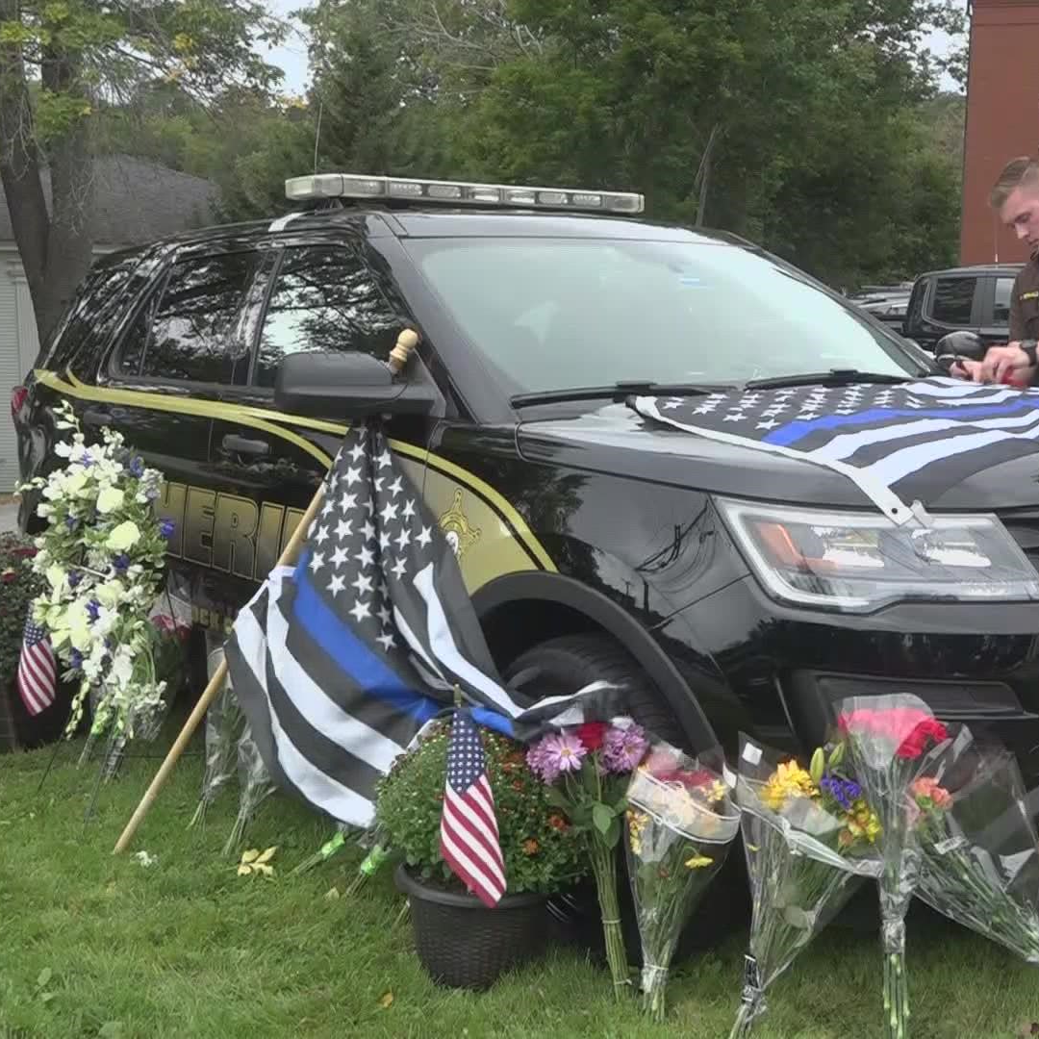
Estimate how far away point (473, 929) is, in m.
3.13
